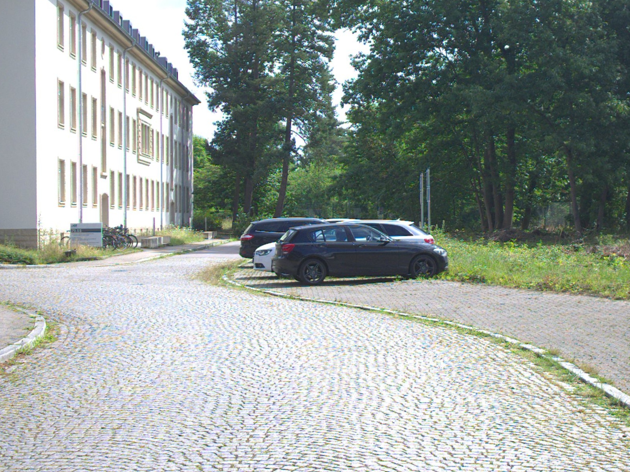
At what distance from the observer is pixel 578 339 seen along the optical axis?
18.1 metres

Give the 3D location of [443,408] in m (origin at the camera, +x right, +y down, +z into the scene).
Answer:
(1.05, 1.40, 11.16)

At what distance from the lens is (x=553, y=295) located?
27.2 meters

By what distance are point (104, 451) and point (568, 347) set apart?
915 cm

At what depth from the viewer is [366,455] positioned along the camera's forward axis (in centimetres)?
880

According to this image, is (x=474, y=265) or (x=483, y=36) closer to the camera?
(x=474, y=265)

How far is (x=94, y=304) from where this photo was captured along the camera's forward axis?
2532 centimetres

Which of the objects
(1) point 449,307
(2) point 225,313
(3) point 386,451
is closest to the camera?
(3) point 386,451

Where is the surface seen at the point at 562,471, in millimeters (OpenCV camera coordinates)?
(1552, 1464, 8554)

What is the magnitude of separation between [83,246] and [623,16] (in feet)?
110

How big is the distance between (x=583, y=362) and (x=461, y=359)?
1348mm

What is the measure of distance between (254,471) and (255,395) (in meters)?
3.66

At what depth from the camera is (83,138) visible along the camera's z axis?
64133 mm

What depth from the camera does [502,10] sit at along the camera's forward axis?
259 feet

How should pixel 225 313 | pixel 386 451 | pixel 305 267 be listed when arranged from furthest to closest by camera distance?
pixel 305 267
pixel 225 313
pixel 386 451

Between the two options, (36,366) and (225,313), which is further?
(225,313)

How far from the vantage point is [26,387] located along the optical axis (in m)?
12.8

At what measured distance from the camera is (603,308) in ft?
76.6

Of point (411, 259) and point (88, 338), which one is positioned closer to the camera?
point (88, 338)

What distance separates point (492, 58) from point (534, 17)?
8.18 m

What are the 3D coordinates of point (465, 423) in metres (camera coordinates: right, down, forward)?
(1.15, 1.42, 10.42)

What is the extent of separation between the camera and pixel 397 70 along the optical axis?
76.0 meters

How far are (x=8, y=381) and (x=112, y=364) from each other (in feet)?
4.08
